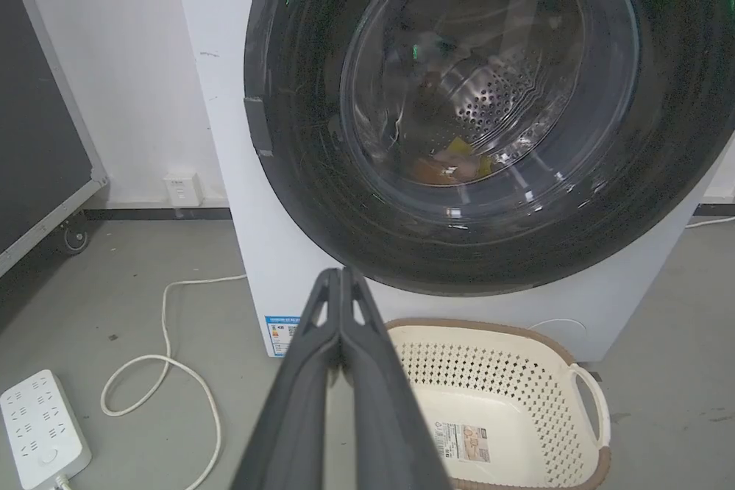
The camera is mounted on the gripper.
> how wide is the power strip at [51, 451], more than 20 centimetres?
no
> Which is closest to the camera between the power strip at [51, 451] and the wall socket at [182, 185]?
the power strip
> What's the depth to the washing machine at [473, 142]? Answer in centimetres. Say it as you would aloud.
forty-four centimetres
